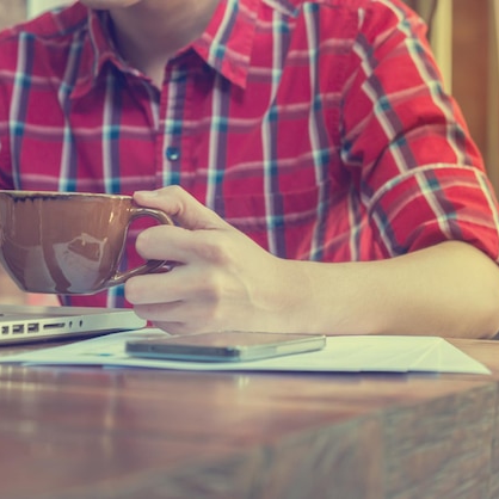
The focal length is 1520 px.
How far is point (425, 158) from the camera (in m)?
1.455
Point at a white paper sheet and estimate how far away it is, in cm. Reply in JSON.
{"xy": [310, 361], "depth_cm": 85.7}
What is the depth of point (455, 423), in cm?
76.0
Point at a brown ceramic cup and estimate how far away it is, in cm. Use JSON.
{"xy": [66, 240], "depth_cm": 104.2}
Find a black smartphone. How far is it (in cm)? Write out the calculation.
Pixel: (223, 345)
Endpoints: (125, 347), (324, 343)
Size in pixels = sqrt((324 - 125)**2 + (347 - 343)**2) = 199 px
Actual size ~ 11.4 cm
Distance = focal length * actual size / size in pixels = 1520 * 11.4 / 199 = 87.1 cm
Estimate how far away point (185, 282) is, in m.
1.038
